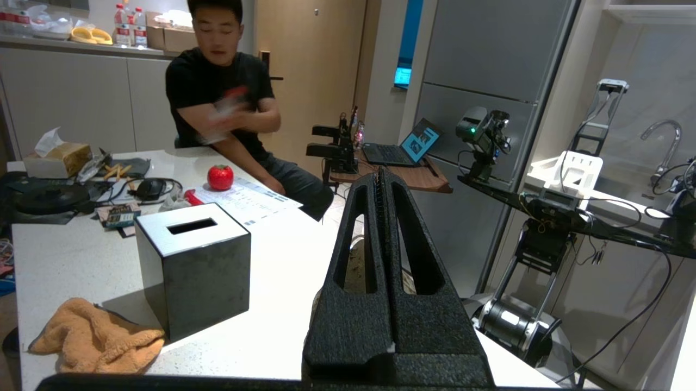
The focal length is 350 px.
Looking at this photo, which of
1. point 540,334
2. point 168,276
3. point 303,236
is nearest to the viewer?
point 168,276

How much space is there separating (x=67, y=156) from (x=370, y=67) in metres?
2.793

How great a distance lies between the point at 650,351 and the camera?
127.6 centimetres

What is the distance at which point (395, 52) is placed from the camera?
11.955 ft

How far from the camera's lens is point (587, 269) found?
1405 mm

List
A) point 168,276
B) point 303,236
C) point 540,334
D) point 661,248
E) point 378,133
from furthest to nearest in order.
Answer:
point 378,133
point 540,334
point 661,248
point 303,236
point 168,276

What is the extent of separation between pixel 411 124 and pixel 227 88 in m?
1.033

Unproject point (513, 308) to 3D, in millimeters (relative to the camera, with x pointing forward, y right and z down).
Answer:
(1233, 585, 408)

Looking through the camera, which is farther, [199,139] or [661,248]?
[199,139]

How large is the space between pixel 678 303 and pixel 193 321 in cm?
155.8

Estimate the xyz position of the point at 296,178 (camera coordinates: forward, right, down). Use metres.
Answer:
(1.717, -0.261, -0.078)

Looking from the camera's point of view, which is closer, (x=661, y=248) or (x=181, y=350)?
(x=181, y=350)

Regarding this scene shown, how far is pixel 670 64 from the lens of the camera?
156.2 cm

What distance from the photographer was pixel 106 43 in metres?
1.997

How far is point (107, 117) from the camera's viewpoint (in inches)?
78.97

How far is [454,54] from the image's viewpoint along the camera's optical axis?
5.722 ft

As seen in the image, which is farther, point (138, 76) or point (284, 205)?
point (138, 76)

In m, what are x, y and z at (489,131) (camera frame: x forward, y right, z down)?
(1.297, 0.521, -0.236)

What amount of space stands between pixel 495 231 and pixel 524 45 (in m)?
0.829

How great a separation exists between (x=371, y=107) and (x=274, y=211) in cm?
291.1

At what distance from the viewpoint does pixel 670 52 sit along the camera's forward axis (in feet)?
5.115

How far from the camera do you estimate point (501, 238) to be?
1.607 metres

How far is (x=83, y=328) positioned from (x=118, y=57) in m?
1.962
